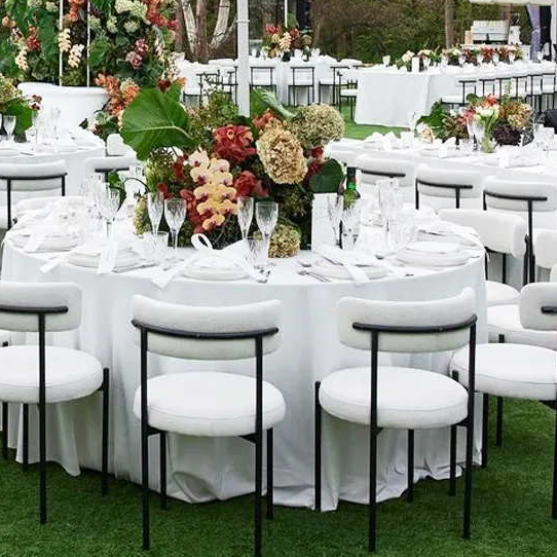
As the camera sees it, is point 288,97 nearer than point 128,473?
No

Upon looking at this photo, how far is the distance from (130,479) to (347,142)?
5.38m

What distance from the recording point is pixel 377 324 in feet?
12.2

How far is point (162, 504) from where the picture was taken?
4235 mm

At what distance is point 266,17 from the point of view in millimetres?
25494

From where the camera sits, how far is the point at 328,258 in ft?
14.8

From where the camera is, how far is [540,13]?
2332cm

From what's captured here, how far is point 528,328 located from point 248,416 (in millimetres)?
1015

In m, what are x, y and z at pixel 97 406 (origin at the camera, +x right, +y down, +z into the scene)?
(-0.65, 0.46, 4.48)

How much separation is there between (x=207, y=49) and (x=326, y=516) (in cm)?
2271

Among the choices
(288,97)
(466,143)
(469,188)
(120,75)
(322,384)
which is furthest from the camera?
(288,97)

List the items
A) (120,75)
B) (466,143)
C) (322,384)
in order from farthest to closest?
(120,75) > (466,143) > (322,384)

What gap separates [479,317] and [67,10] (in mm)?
6688

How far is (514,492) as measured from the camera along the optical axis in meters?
4.46

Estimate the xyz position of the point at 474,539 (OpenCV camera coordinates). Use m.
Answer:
(0.63, 0.83, 4.05)

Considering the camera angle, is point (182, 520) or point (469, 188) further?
point (469, 188)

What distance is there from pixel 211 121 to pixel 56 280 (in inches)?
33.4

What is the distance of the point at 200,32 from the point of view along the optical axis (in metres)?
26.1

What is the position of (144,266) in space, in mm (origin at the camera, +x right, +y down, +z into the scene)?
(-474, -42, 4434)

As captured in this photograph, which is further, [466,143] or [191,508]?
[466,143]

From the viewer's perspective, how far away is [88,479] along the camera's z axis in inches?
179

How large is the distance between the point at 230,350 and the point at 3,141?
204 inches

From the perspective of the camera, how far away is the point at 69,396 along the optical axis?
4.10 metres
